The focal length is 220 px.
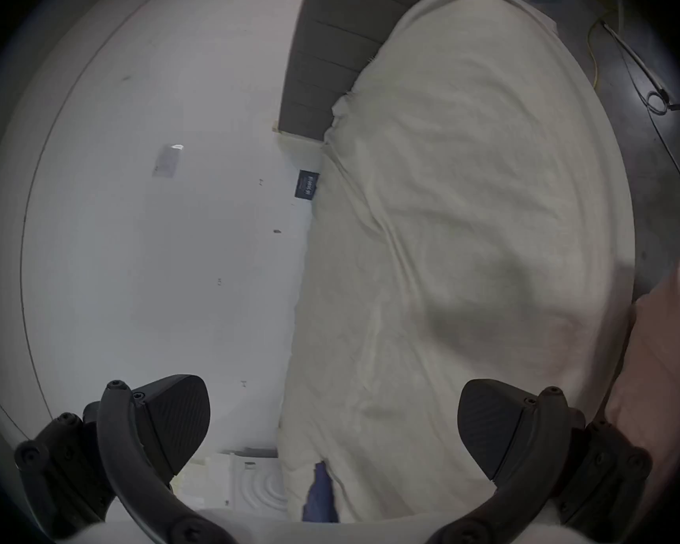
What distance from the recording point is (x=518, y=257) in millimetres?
169

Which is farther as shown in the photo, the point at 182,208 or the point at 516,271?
the point at 182,208

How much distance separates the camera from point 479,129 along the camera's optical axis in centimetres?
20.9

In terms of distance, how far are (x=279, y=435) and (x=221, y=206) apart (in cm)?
140.2

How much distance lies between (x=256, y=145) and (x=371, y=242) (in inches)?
45.05

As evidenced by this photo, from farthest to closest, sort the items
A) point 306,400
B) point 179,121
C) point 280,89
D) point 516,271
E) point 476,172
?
point 280,89
point 179,121
point 306,400
point 476,172
point 516,271

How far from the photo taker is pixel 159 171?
97.1 cm

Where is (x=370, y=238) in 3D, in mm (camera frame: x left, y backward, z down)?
(-62, -444, -68)

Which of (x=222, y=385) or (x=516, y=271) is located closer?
(x=516, y=271)

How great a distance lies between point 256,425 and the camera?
4.210 feet

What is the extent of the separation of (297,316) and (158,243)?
93.2cm

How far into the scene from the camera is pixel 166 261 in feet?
3.44

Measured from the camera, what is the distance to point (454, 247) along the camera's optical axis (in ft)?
0.81

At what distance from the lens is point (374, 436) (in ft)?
1.01

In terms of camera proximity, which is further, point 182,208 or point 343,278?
point 182,208

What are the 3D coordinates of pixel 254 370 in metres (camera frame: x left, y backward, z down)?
(0.534, -1.254, 0.622)

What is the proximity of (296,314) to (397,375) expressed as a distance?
90.0 centimetres

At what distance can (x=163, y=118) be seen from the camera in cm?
91.9

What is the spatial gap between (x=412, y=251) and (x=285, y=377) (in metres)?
1.30

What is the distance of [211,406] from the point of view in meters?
1.18

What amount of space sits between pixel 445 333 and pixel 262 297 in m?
1.15

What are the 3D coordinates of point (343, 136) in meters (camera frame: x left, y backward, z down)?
(-0.015, -0.701, -0.481)

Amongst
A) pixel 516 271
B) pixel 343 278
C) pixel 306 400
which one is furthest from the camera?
pixel 306 400
